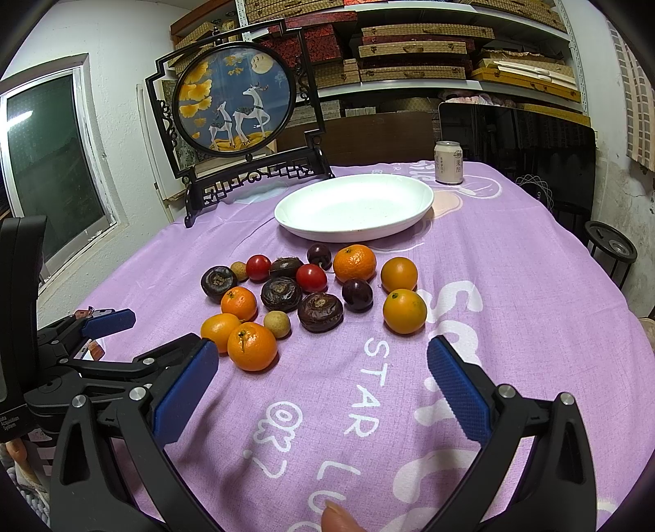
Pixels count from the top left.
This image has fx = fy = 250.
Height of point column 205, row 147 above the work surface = 7 inches
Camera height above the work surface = 7 inches
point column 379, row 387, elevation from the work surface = 0 inches
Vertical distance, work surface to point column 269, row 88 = 11 inches
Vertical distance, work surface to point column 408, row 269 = 1 inch
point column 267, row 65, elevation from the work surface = 13 inches
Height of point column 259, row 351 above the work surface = 1 inch
